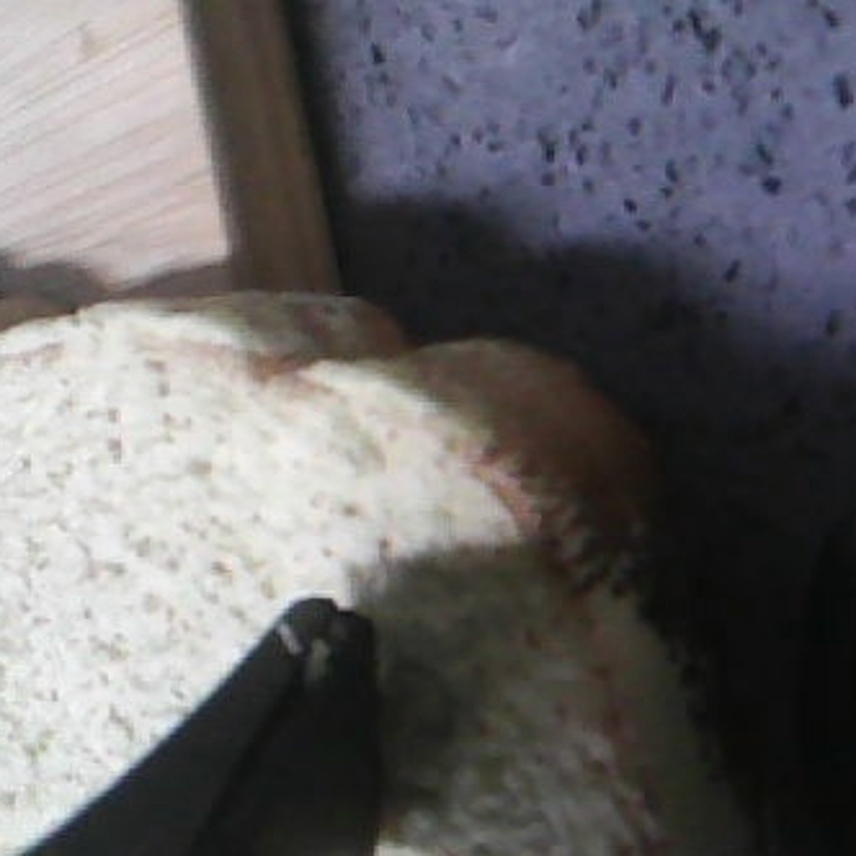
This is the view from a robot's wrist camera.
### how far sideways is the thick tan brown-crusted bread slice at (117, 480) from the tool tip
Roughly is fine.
left 2 inches

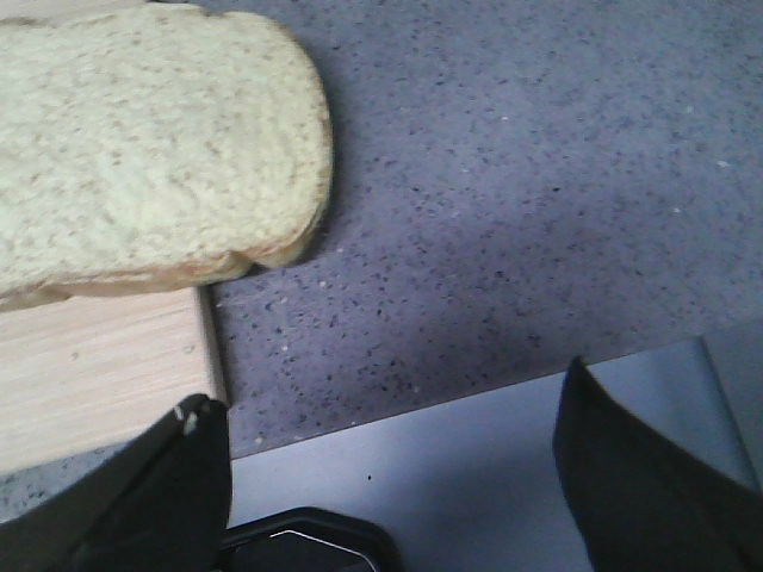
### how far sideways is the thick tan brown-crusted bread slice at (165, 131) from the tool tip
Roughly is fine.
left 3 inches

